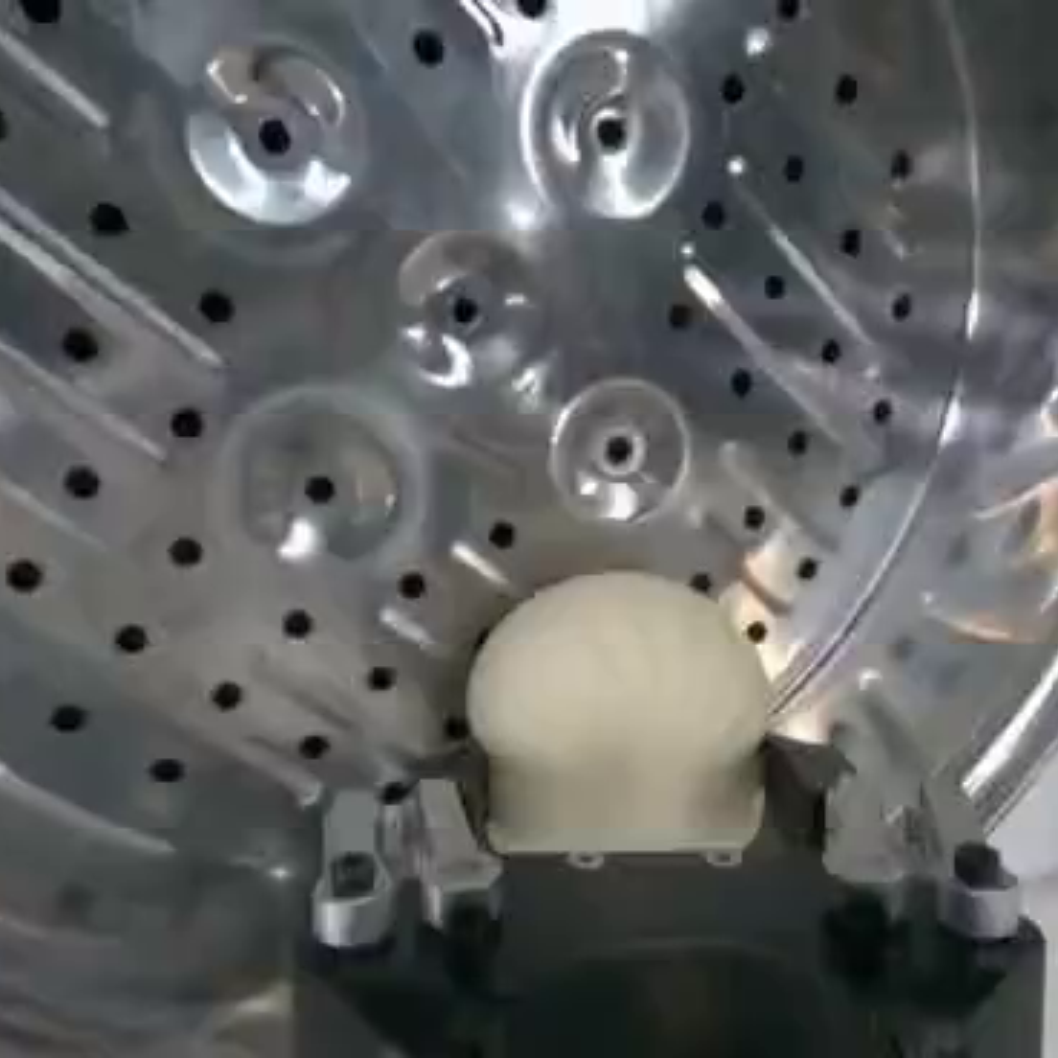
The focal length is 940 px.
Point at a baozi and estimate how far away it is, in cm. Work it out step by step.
Location: (616, 705)
Opposite edges: (467, 713), (766, 713)
Size in pixels = 766 - 467 = 299 px
True size ≈ 6.6 cm
Distance = focal length · true size / size in pixels = 940 · 6.6 / 299 = 20.7 cm
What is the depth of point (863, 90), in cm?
22.7
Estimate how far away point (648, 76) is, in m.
0.21
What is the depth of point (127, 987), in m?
0.17
